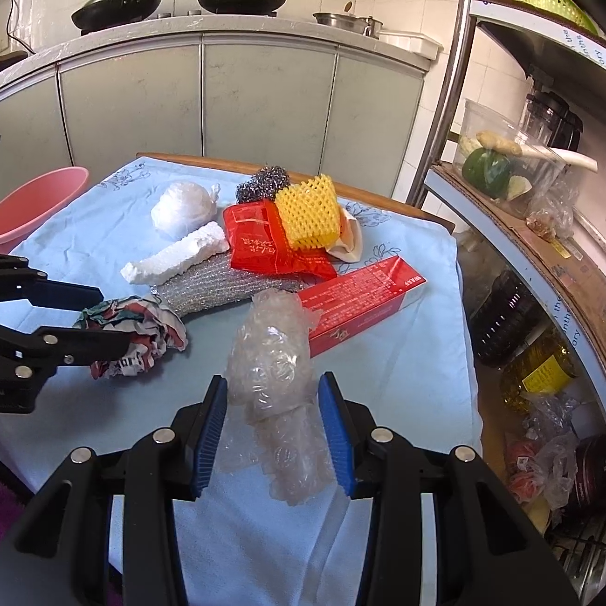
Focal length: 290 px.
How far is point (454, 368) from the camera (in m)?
0.191
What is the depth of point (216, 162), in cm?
39.7
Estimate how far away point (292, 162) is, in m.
0.866
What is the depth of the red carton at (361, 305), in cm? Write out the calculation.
Actual size: about 4.6 cm
Edges: (346, 274), (372, 325)
Size in pixels = sqrt((372 - 346)^2 + (325 - 274)^2) = 57 px
Distance from the camera = focal length * actual size / size in pixels = 290 * 4.6 / 57 = 23.4 cm
